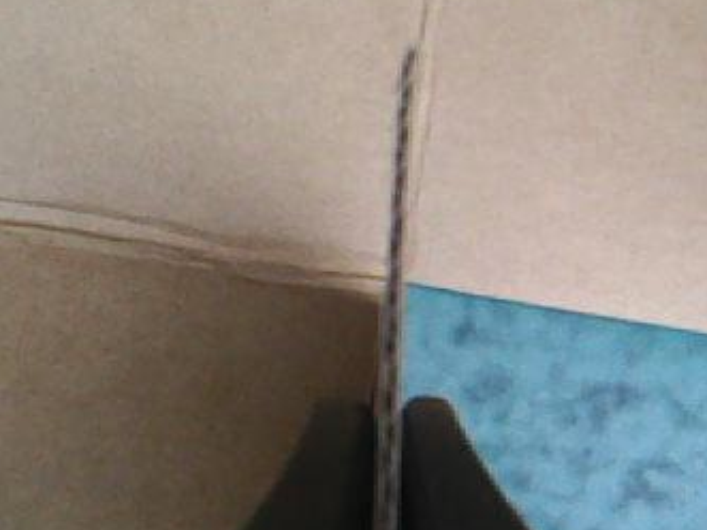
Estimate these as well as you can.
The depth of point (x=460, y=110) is 0.184 metres.
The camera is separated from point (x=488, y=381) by 0.183 metres.
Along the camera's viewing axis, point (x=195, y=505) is 0.174 metres out.
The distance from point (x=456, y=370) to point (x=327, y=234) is 0.032 metres.
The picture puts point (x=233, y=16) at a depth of 0.179 metres.
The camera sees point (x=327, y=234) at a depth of 0.180 metres.
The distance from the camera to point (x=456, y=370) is 0.182 metres.
